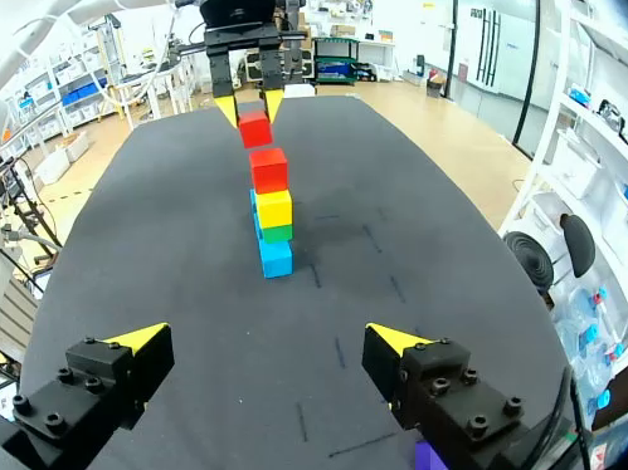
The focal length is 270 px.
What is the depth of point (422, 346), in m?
0.065
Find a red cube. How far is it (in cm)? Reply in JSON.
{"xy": [267, 162], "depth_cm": 22.1}
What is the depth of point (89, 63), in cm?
271.1
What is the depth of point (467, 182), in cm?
167.2
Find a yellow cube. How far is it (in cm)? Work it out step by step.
Position in the image: (273, 205)
Edges: (258, 212), (290, 206)
Apparent size = √((290 - 258)² + (212 - 206)²) = 33 px
Physical size ≈ 2.9 cm
Depth = focal length × physical size / apparent size = 270 × 2.9 / 33 = 23.7 cm
